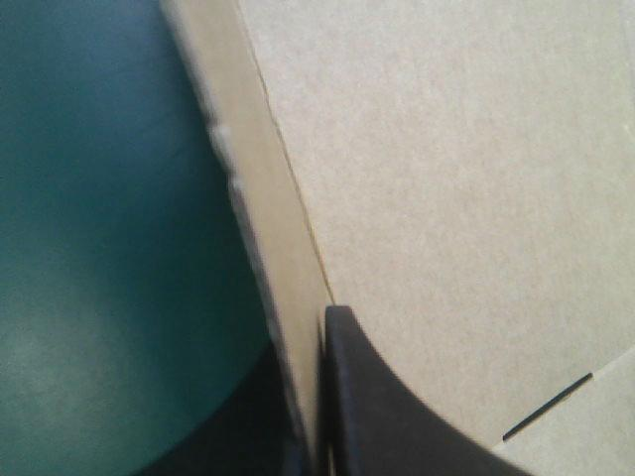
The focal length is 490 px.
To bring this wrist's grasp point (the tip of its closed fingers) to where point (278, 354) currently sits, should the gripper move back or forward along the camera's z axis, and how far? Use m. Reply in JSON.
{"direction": "back", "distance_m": 0.027}

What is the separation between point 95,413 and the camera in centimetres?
20.7

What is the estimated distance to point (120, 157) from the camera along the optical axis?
201 millimetres

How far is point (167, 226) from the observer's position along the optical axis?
0.675ft

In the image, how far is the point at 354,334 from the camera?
100mm

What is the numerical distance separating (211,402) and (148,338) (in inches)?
1.54

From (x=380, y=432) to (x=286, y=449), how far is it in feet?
0.043

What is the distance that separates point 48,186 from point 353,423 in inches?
6.79

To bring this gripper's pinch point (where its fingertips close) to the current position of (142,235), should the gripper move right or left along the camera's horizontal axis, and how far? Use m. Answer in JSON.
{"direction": "left", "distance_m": 0.072}

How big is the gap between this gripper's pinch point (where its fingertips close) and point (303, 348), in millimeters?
25

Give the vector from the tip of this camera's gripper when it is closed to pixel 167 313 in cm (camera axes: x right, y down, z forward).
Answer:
(-6.3, 1.1, 8.8)

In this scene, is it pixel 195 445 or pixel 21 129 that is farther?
pixel 21 129

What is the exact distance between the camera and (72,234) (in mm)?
199

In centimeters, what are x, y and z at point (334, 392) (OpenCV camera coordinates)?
(0.4, 3.3, 8.9)

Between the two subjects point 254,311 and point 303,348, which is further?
point 254,311

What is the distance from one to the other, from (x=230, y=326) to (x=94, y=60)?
12.2 cm

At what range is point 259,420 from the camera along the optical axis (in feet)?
0.235

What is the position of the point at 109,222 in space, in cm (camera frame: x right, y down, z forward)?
(-8.3, 0.4, 20.2)

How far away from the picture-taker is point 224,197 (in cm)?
20.8

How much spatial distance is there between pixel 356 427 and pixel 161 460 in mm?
26

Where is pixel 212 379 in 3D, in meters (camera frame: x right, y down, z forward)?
(-0.044, 0.072, 0.214)

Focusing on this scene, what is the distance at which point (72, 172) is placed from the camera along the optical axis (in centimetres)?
19.8

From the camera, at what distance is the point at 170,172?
204mm

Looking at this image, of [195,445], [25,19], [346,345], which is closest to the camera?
[195,445]

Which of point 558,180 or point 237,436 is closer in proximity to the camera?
point 237,436

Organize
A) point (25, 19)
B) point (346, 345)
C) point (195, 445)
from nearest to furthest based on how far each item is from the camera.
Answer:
point (195, 445) < point (346, 345) < point (25, 19)
